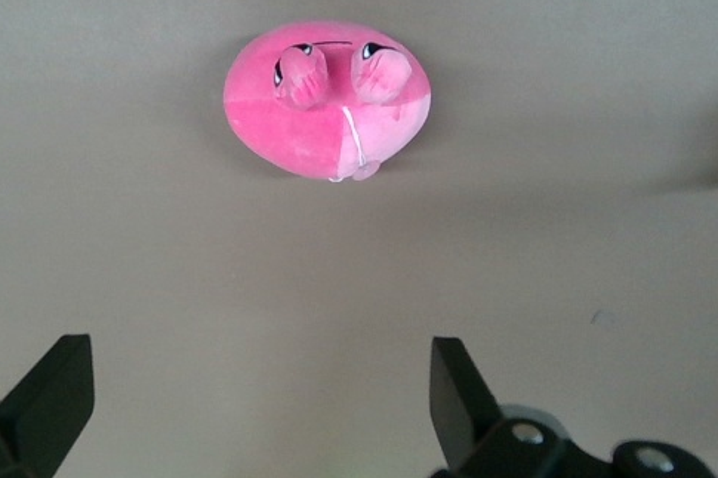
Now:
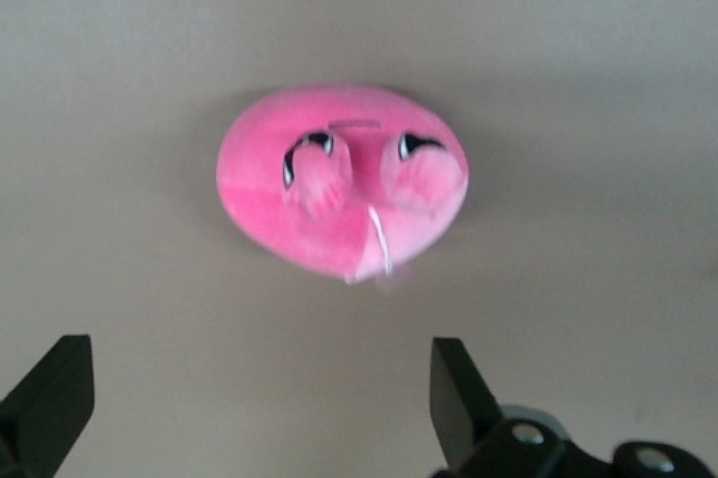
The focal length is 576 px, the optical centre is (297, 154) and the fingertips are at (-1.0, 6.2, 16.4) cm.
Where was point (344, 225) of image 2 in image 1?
[324, 123]
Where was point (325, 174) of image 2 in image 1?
[304, 68]
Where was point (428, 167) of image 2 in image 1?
[384, 61]
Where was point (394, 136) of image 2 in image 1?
[360, 47]
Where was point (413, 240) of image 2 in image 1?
[382, 139]
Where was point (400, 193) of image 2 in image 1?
[364, 85]
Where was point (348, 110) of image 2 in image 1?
[327, 32]
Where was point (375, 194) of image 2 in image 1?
[347, 96]
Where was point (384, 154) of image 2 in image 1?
[352, 60]
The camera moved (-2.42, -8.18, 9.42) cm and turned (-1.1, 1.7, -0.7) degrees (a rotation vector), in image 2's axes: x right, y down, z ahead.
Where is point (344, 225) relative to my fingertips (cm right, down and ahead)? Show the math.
Same point in image 1: (324, 123)
Lens distortion: small
With the camera's turn undone = (324, 123) rotated by (1.1, -1.7, 0.7) degrees = (307, 112)
Disparity in y = 112 − 225 = -113 px
Pixels from centre = 112 − 154 = -42 px
Depth = (focal length × move down − pixels from centre × move ahead) / disparity = (576 × (-8.18) − (-42) × 9.42) / (-113) = (-4711.68 − (-395.64)) / (-113) = -4316.04 / (-113) = 38.2 cm
Right of the camera = (x − centre x) × depth / focal length = (344 − 297) × 38.2 / 576 = 3.1 cm
Down from the camera = (y − centre y) × depth / focal length = (225 − 154) × 38.2 / 576 = 4.7 cm
From the fingertips = (right, down, depth) − fingertips = (3.1, 4.7, 38.2) − (-1.0, 6.2, 16.4) = (4.1, -1.5, 21.8) cm
Between the fingers? no
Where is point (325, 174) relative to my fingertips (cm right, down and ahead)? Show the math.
Same point in image 1: (304, 68)
Lens distortion: small
With the camera's turn undone = (304, 68) rotated by (1.1, -1.7, 0.7) degrees = (288, 57)
Disparity in y = 57 − 174 = -117 px
Pixels from centre = 57 − 154 = -97 px
Depth = (focal length × move down − pixels from centre × move ahead) / disparity = (576 × (-8.18) − (-97) × 9.42) / (-117) = (-4711.68 − (-913.74)) / (-117) = -3797.94 / (-117) = 32.5 cm
Right of the camera = (x − centre x) × depth / focal length = (325 − 297) × 32.5 / 576 = 1.6 cm
Down from the camera = (y − centre y) × depth / focal length = (174 − 154) × 32.5 / 576 = 1.1 cm
From the fingertips = (right, down, depth) − fingertips = (1.6, 1.1, 32.5) − (-1.0, 6.2, 16.4) = (2.6, -5.1, 16.1) cm
Between the fingers? no
